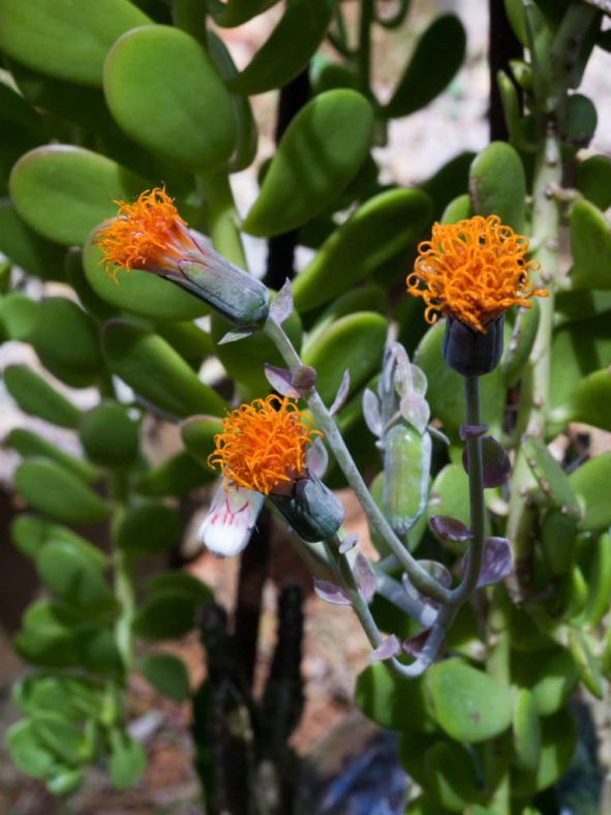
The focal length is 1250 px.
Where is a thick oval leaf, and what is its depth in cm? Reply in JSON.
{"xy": [312, 161], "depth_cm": 24.1}
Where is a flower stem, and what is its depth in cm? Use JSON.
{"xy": [355, 474], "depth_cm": 18.7}
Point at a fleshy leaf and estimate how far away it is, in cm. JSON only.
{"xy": [492, 462], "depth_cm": 20.2}
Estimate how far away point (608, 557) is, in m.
0.251
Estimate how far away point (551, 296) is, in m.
0.249
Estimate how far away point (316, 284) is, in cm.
25.4
